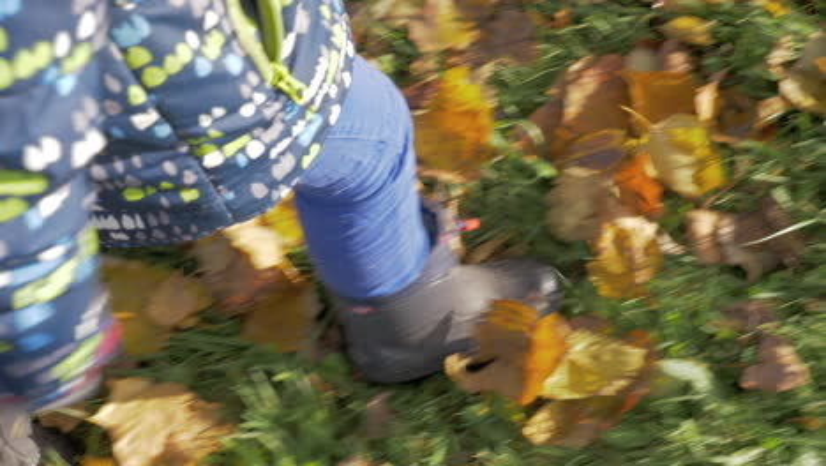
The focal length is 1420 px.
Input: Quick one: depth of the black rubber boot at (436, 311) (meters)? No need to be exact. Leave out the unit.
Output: 1.06
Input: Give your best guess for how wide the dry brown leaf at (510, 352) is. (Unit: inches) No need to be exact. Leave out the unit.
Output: 4
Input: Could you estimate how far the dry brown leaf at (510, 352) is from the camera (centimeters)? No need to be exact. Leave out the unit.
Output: 102
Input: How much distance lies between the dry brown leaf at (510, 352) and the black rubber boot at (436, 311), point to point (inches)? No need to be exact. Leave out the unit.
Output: 3
